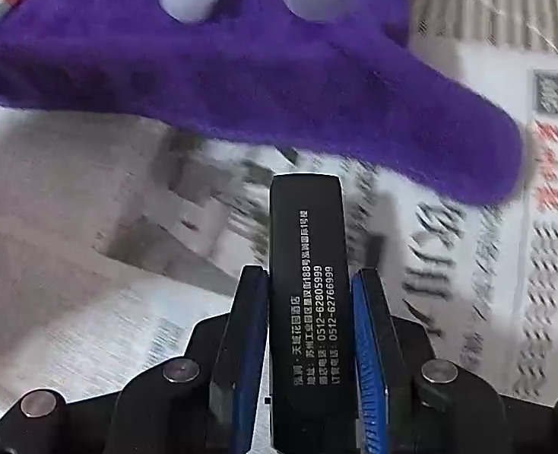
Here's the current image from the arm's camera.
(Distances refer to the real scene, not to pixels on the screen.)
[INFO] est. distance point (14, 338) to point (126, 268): 2.1in
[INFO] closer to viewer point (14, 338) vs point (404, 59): point (404, 59)
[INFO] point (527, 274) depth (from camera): 5.2in
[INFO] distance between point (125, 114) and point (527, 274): 6.7in
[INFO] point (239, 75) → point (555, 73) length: 4.8in
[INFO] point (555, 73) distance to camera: 6.0in
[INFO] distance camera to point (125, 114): 7.6in
